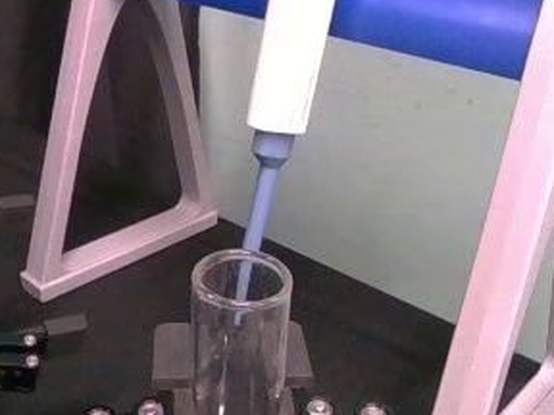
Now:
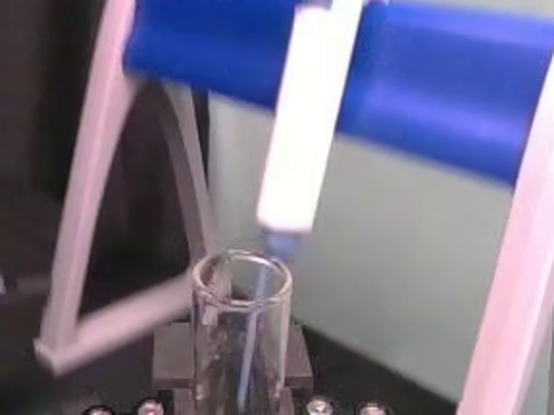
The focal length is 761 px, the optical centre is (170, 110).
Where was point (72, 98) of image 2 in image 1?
[58, 35]
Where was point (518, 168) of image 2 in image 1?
[524, 62]
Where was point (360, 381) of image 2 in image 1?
[355, 306]
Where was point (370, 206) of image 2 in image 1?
[364, 142]
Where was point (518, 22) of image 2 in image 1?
out of view
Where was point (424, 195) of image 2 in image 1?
[419, 128]
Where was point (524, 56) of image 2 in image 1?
out of view
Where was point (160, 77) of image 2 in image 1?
out of view
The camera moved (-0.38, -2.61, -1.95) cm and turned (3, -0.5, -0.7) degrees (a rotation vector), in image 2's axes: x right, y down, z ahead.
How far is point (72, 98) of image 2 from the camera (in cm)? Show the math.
In image 1: (58, 35)
Lens distortion: small
With the camera's turn undone = (58, 35) rotated by (-3, 0.5, 0.7) degrees = (66, 74)
Parallax in y = 74 − 98 = -24 px
Pixels from centre = 74 − 110 = -36 px
Depth = (focal length × move down − pixels from centre × move ahead) ÷ parallax = (761 × (-2.61) − (-36) × (-1.95)) ÷ (-24) = (-1986.21 − 70.2) ÷ (-24) = -2056.41 ÷ (-24) = 85.7 cm
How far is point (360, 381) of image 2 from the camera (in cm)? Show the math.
In image 1: (355, 306)
Lens distortion: small
With the camera's turn undone = (355, 306) rotated by (-3, 0.5, 0.7) degrees = (362, 352)
Parallax in y = 352 − 381 = -29 px
Pixels from centre = 352 − 110 = 242 px
Depth = (focal length × move down − pixels from centre × move ahead) ÷ parallax = (761 × (-2.61) − 242 × (-1.95)) ÷ (-29) = (-1986.21 − (-471.9)) ÷ (-29) = -1514.31 ÷ (-29) = 52.2 cm
